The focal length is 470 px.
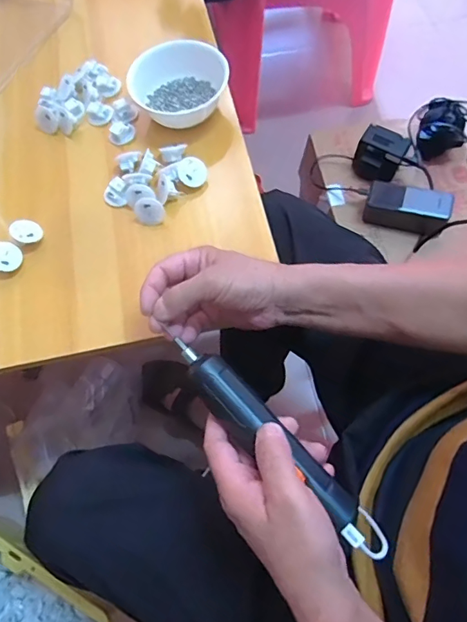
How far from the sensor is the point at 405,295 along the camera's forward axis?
0.389m

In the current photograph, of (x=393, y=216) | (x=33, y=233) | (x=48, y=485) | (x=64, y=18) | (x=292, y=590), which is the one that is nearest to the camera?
(x=292, y=590)

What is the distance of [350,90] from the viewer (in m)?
1.222

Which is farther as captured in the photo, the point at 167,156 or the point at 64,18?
the point at 64,18

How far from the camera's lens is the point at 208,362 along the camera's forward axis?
1.258 ft

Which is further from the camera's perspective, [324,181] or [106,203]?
[324,181]

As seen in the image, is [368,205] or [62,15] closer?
[62,15]

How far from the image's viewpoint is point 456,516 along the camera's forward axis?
1.136 feet

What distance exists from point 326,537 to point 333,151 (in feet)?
2.345

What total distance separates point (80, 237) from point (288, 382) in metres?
0.493

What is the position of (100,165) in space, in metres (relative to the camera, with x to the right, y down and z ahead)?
(-0.157, -0.172, 0.541)

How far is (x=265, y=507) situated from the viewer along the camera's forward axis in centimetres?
32.0

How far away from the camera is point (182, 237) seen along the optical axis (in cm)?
51.2

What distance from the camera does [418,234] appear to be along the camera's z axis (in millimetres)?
789

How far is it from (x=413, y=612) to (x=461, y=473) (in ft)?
0.347

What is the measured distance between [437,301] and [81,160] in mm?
417

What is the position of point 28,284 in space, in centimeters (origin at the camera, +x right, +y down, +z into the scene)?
(-21.7, -2.9, 48.3)

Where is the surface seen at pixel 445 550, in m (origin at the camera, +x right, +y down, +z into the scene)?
(0.149, 0.169, 0.346)

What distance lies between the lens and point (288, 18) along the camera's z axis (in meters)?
1.218

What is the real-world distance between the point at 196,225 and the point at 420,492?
332 millimetres

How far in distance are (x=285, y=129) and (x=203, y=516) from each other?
0.992 meters

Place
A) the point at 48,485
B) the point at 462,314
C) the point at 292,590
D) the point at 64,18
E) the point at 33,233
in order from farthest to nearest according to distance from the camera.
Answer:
the point at 64,18 > the point at 33,233 > the point at 48,485 > the point at 462,314 > the point at 292,590

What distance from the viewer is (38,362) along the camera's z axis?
0.453 meters
